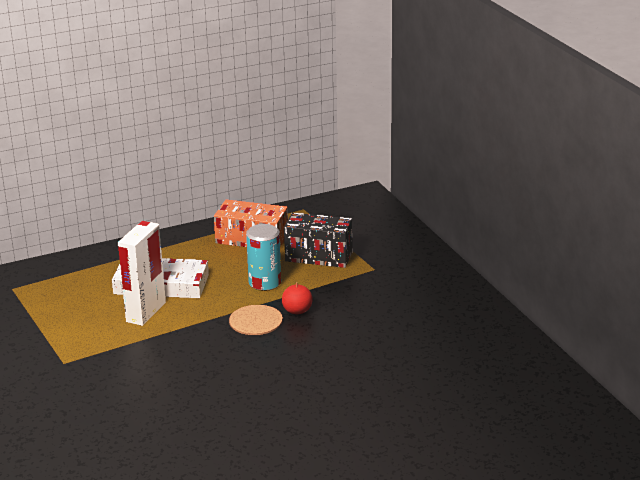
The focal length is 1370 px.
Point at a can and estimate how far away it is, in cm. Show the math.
Pixel: (263, 257)
Opposite edges: (262, 224), (265, 290)
Span in the image = √((265 - 262)² + (290 - 224)²) = 66 px
True span ≈ 13.3 cm
Distance = focal length × true span / span in the image = 1370 × 13.3 / 66 = 276.1 cm
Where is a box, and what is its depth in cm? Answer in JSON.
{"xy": [244, 217], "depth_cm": 287.6}
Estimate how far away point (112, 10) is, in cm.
297.7
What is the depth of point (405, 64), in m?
2.992
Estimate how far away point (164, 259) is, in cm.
279.5
